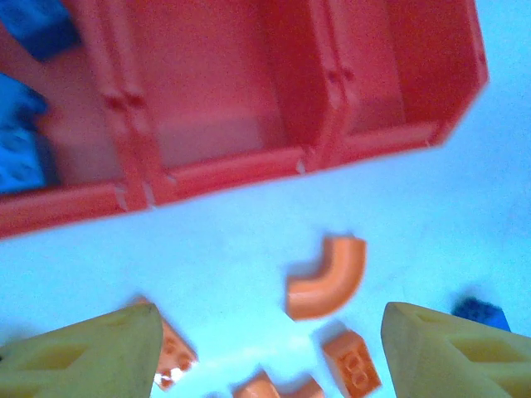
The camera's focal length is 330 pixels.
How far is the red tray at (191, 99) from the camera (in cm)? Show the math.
Real span ≈ 30.3 cm
Opposite edges: (45, 116), (478, 30)
Apparent span = √((478 - 45)² + (116 - 30)²) = 441 px
Depth = focal length × real span / apparent span = 330 × 30.3 / 441 = 22.7 cm
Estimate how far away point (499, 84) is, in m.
0.338
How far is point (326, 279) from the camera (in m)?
0.265
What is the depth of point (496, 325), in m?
0.298
